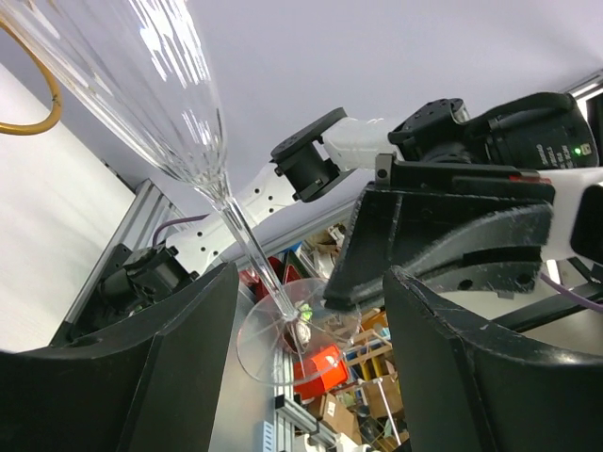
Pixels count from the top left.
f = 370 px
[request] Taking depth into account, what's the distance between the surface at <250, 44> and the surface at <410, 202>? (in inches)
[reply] It comes to 22.5 inches.
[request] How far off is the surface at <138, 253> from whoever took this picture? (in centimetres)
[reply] Somewhere near 52.7 centimetres.
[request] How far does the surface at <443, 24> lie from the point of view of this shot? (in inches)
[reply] About 26.3 inches from the camera.
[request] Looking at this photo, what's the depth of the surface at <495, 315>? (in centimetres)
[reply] 420.3 centimetres from the camera.
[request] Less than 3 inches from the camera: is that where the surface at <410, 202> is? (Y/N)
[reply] N
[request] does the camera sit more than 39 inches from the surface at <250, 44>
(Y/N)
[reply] N
